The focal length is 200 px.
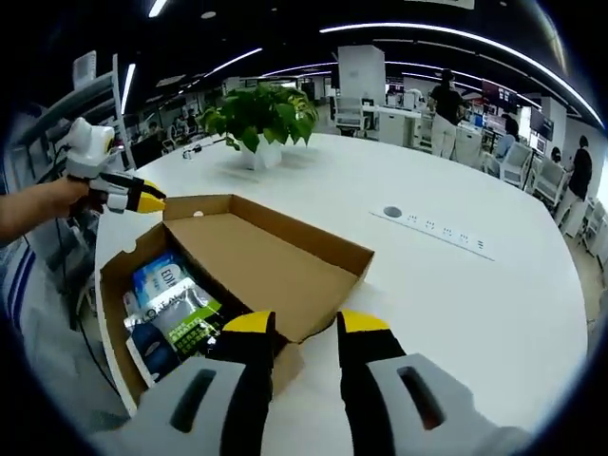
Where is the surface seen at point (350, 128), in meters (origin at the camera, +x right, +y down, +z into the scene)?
(0.726, -1.539, 2.897)

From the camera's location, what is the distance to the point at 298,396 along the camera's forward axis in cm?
15.3

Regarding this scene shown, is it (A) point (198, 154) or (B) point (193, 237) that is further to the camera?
(A) point (198, 154)

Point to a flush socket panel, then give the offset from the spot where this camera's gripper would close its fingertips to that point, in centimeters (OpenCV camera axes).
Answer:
(437,231), offset (25.4, -4.2, 21.0)

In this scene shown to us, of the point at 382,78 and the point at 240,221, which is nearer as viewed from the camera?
the point at 240,221

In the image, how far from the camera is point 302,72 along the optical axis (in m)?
4.877

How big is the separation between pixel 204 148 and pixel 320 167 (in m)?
0.895

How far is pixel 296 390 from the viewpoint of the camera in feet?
0.520

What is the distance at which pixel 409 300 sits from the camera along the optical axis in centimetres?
23.5

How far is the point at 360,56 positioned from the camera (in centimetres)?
378.9

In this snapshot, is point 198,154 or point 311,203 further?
point 198,154

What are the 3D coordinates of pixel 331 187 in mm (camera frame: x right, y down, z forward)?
(68, -95, 507)

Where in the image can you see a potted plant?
(261,119)

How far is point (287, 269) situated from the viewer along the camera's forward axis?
24.0 centimetres

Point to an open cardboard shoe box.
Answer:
(114, 275)

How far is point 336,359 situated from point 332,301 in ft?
0.242

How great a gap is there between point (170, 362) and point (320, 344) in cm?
16.6

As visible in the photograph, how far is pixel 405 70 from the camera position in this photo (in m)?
4.042

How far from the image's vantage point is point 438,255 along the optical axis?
0.291 m

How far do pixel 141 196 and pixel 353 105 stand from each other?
327.1 centimetres
